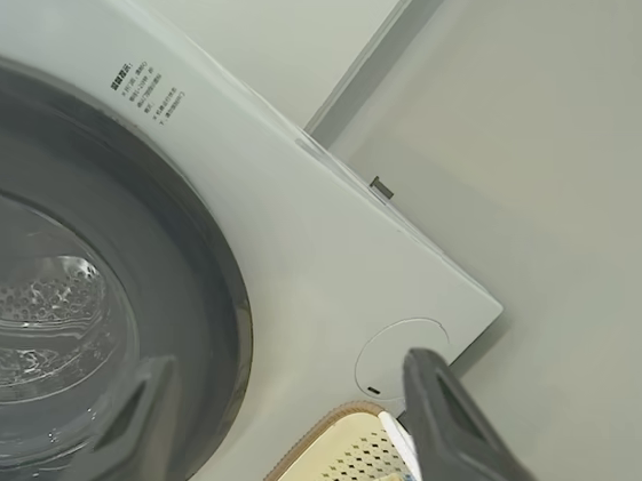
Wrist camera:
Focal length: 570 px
**What depth does the camera see the surface at 216,310 at in centimetres? Return JSON.**
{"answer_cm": 46.3}

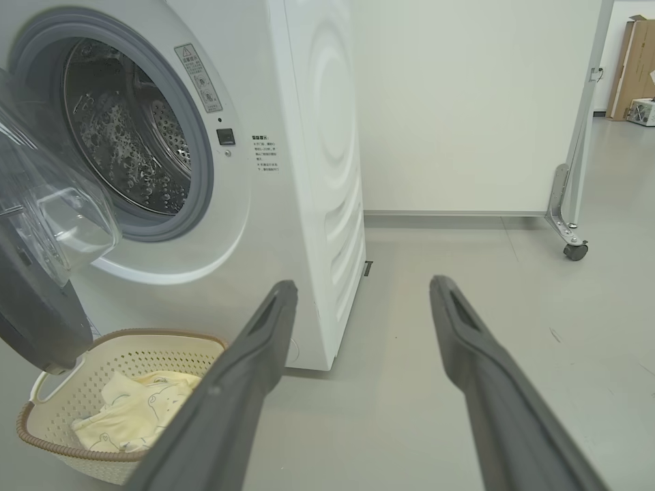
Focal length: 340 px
**What depth does the camera see the surface at 568,150 at in centimetres? Return JSON.**
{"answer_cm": 93.3}

